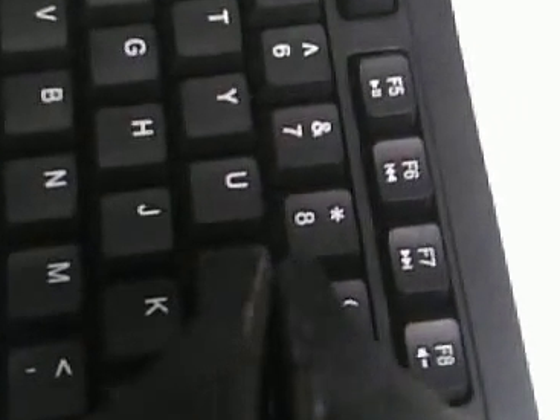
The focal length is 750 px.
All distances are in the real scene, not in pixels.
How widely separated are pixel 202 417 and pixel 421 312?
3.63 inches

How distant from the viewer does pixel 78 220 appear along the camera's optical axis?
0.508 feet

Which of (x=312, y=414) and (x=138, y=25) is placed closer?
(x=312, y=414)

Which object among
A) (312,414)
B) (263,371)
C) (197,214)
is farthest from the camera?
(197,214)

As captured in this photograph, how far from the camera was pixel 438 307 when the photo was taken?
156 millimetres

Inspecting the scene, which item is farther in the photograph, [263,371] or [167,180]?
[167,180]

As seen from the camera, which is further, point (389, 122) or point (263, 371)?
point (389, 122)

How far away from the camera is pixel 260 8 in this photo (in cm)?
16.5

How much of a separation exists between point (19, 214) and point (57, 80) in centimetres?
3.0

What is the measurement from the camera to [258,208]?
0.514 feet

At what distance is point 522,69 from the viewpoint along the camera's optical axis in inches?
7.31

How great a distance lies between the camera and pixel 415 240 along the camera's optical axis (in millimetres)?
158

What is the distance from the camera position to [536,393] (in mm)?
157

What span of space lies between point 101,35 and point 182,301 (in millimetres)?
61

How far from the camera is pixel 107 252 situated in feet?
0.503

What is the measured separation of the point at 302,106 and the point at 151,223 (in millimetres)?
41

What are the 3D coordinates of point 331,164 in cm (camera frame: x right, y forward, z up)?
(1.1, 16.0, 1.0)

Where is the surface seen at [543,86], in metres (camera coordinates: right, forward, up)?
(0.065, 0.185, 0.031)

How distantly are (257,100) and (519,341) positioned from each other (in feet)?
0.243

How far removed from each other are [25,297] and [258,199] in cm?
5.0

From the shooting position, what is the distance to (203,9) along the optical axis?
0.165 metres

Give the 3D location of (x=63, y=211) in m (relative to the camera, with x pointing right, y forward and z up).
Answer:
(-0.044, 0.154, 0.000)

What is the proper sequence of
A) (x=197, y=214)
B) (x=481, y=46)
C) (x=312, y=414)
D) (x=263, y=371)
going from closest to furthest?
(x=312, y=414)
(x=263, y=371)
(x=197, y=214)
(x=481, y=46)
